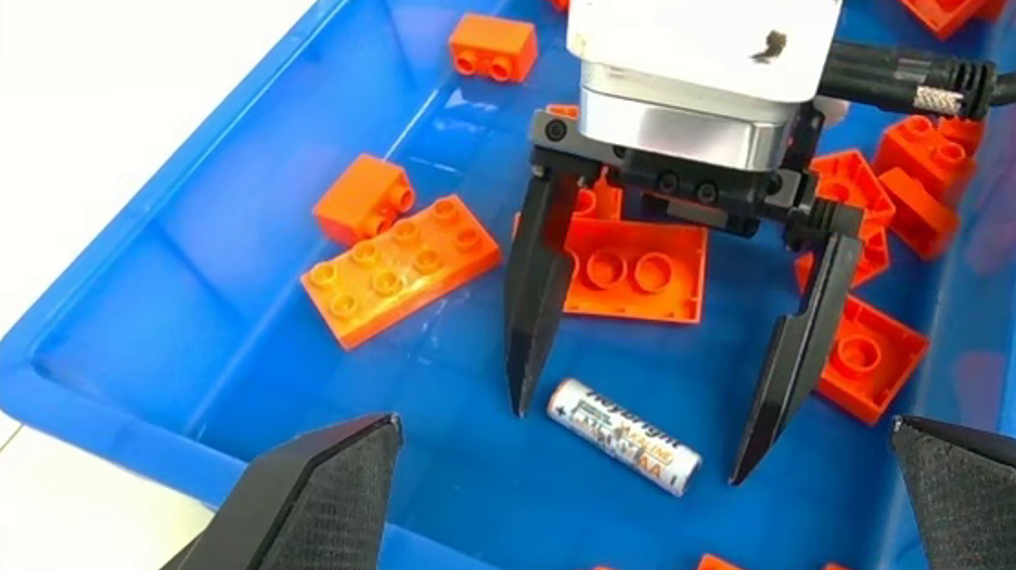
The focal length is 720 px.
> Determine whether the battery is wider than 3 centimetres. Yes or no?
no
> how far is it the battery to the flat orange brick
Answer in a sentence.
The flat orange brick lies at a distance from the battery of about 5.1 centimetres.
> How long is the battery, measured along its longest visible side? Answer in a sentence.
Tip to tip, the battery measures about 4.6 centimetres.
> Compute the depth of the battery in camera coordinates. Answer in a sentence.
Relative to the camera, the battery sits at a depth of 20.0 centimetres.
